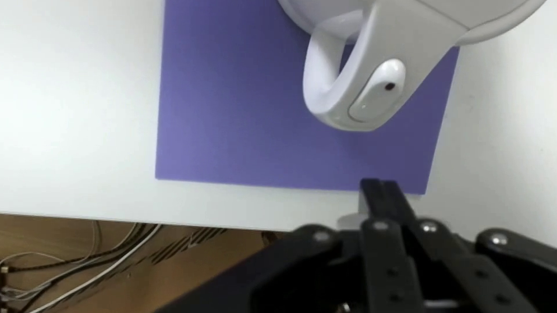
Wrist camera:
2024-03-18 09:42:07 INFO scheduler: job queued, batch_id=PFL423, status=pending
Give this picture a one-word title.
Handle
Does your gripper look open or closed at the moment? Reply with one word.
Closed
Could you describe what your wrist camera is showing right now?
A white appliance with a looped handle and an oval switch sits over a flat purple sheet on a white tabletop. Below the table edge, several black and white cables lie against a brown surface. Part of a black gripper with visible screws fills the lower right of the view.
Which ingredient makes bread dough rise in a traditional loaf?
Yeast
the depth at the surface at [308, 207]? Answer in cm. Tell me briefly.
Close to 40.3 cm.
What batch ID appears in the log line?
PFL423
